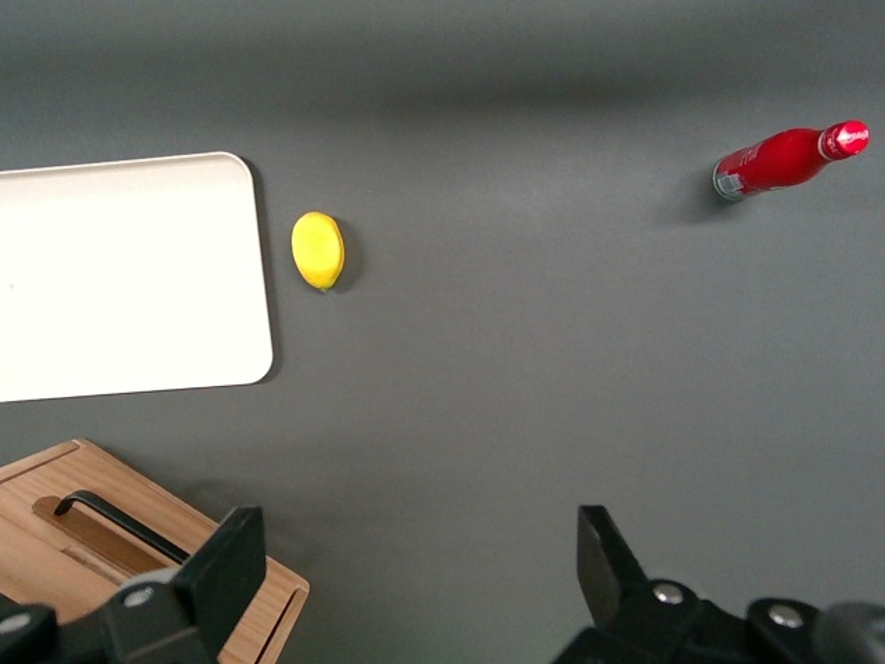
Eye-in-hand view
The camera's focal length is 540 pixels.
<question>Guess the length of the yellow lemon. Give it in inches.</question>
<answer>3.3</answer>
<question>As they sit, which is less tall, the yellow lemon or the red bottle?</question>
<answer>yellow lemon</answer>
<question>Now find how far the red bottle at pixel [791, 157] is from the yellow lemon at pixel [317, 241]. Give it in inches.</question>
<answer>18.7</answer>
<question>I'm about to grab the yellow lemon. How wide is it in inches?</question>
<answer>2.2</answer>
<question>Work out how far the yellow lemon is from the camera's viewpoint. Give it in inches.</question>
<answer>23.4</answer>
